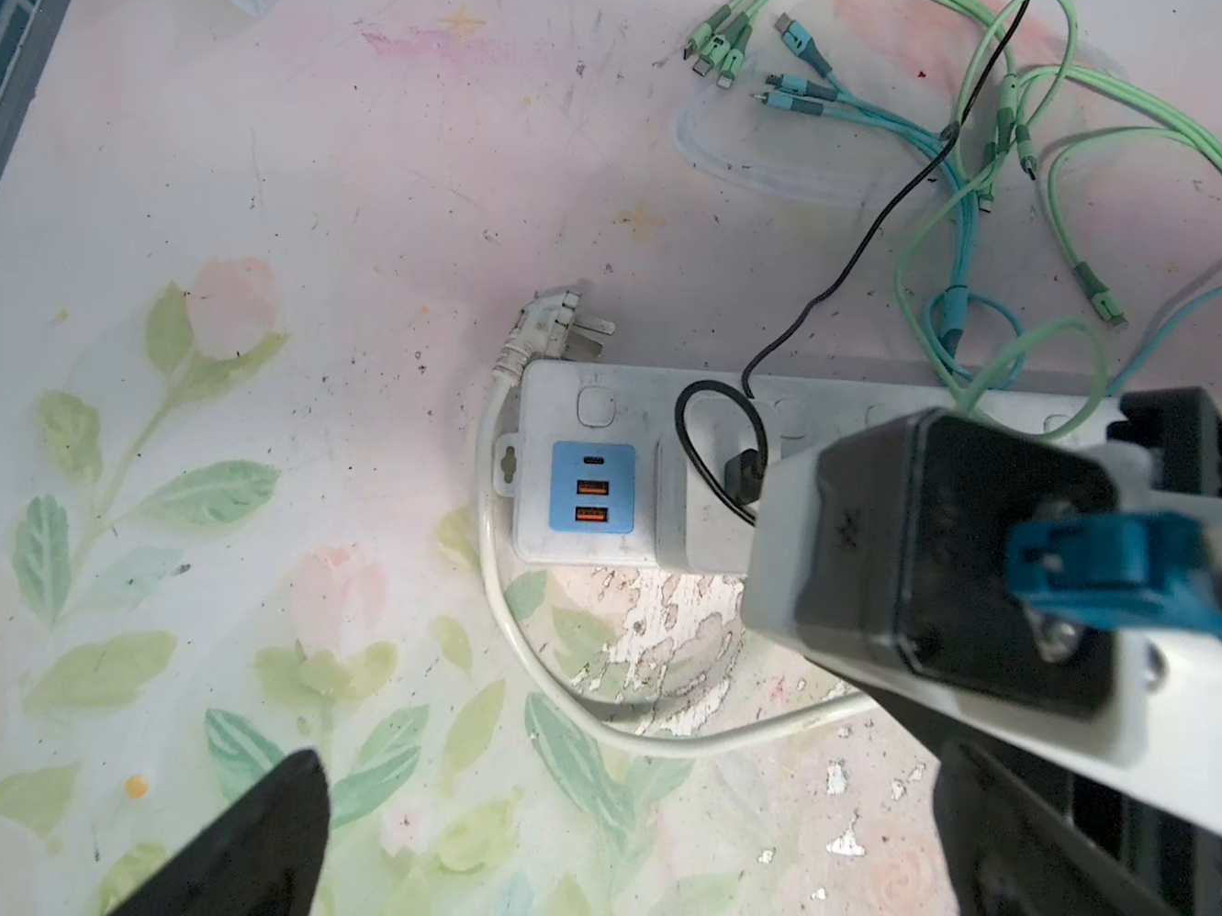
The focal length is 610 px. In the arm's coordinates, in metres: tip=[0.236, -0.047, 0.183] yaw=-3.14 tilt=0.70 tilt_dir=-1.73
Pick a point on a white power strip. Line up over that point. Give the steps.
White power strip: pixel (653, 519)
Going straight down, the gripper lands at: (564, 642)
Gap right in the picture ≈ 0.033 m
Gap up in the picture ≈ 0.046 m
Picture right, in the arm's axes = (cos(yaw), sin(yaw)) = (cos(-3.14), sin(-3.14)) = (-1.000, -0.002)
Picture up, in the arm's axes = (-sin(yaw), cos(yaw)) = (0.002, -1.000)
Move = gap right · picture right + gap up · picture up = 0.033 · (-1.000, -0.002) + 0.046 · (0.002, -1.000) = (-0.033, -0.046) m
New position = tip + move = (0.236, -0.047) + (-0.033, -0.046) = (0.203, -0.093) m
Length of the move = √((-0.033)² + (-0.046)²) = 0.057 m
Already lined up (within 0.02 m)? 0.057 ≥ 0.02, so no
